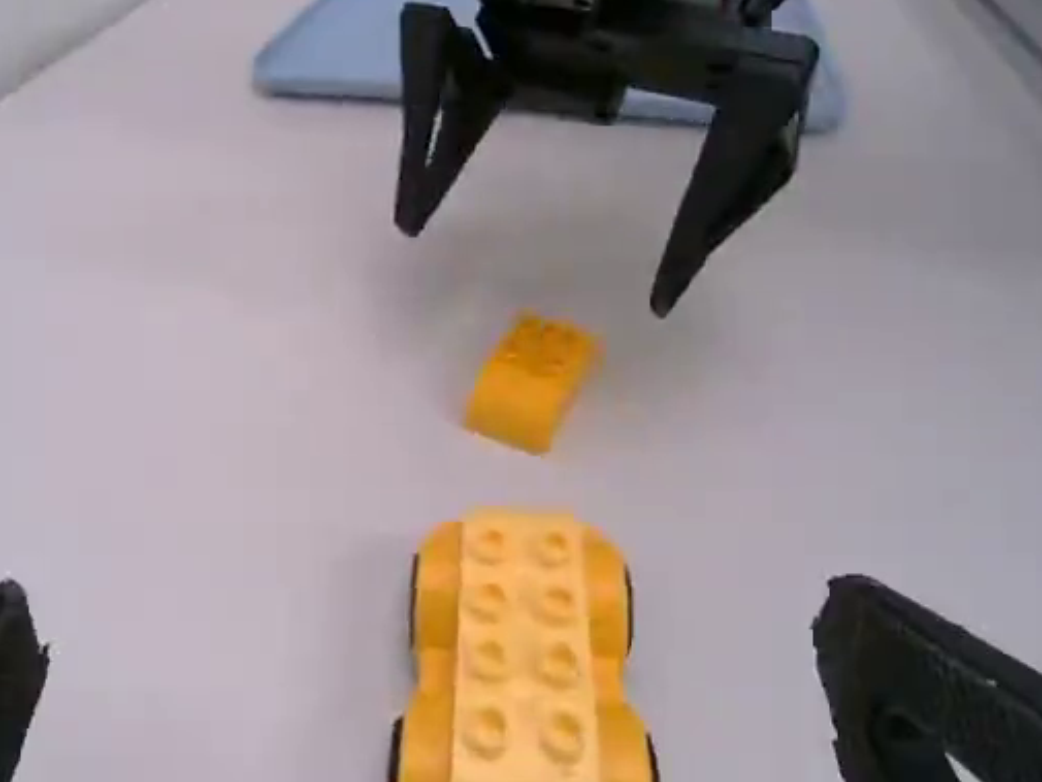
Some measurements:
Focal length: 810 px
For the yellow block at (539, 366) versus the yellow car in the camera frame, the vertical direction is up.
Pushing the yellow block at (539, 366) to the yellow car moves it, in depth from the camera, closer
